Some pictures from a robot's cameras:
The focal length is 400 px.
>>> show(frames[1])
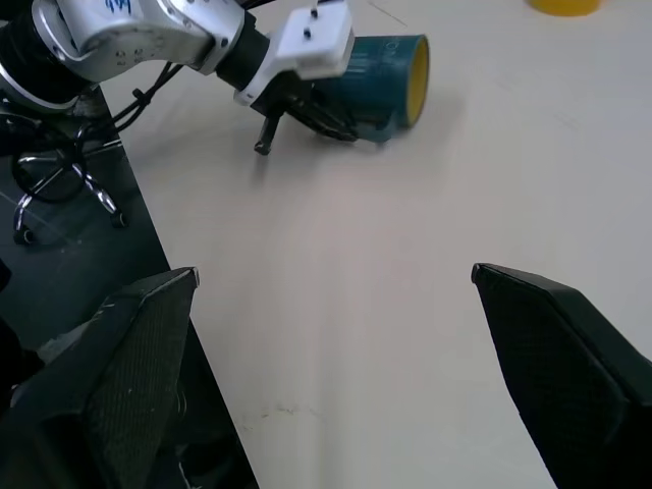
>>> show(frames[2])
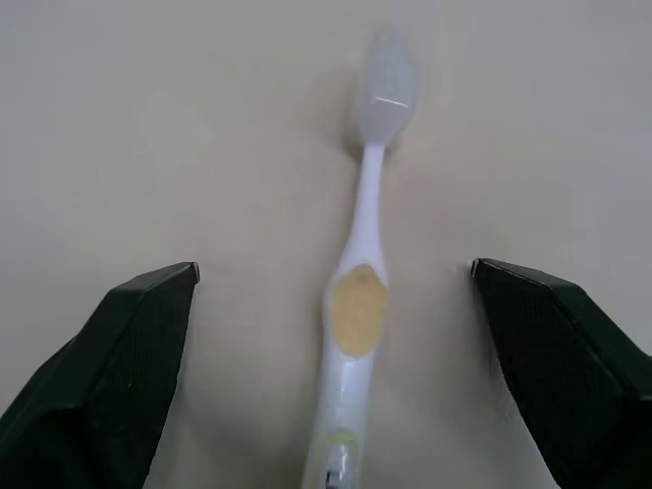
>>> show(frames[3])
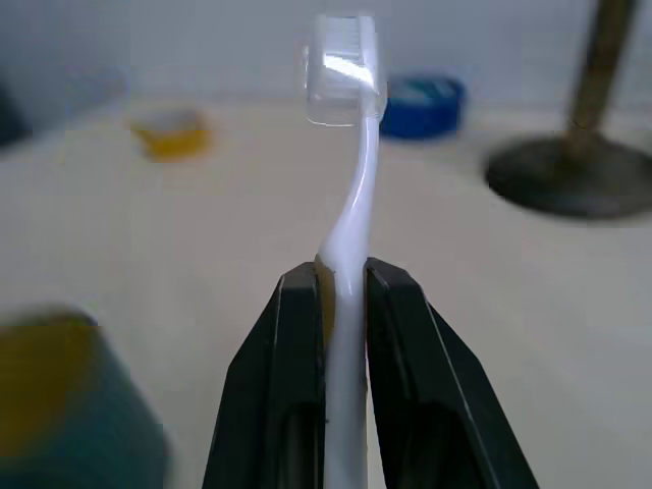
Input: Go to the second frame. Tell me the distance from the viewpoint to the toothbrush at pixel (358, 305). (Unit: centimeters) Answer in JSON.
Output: {"value_cm": 9.1}
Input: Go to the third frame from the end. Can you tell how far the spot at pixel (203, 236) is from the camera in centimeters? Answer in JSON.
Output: {"value_cm": 36.0}
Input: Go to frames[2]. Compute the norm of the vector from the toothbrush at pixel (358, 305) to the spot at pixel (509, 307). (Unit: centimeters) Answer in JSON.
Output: {"value_cm": 3.2}
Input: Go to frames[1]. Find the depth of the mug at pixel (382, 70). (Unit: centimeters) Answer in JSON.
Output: {"value_cm": 34.1}
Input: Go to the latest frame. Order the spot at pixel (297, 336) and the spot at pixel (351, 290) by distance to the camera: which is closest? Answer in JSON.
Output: {"value": "spot at pixel (297, 336)"}
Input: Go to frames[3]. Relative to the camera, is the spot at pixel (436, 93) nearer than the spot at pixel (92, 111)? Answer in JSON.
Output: {"value": true}
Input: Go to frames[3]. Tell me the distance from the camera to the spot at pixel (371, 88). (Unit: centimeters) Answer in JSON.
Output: {"value_cm": 13.4}
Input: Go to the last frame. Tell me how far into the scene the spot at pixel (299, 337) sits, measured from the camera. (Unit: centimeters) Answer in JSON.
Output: {"value_cm": 6.6}
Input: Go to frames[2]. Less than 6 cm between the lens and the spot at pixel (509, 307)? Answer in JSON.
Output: {"value": false}
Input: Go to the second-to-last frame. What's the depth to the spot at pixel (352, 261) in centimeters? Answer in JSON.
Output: {"value_cm": 9.5}
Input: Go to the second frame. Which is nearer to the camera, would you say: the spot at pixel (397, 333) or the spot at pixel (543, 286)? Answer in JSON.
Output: {"value": "spot at pixel (543, 286)"}
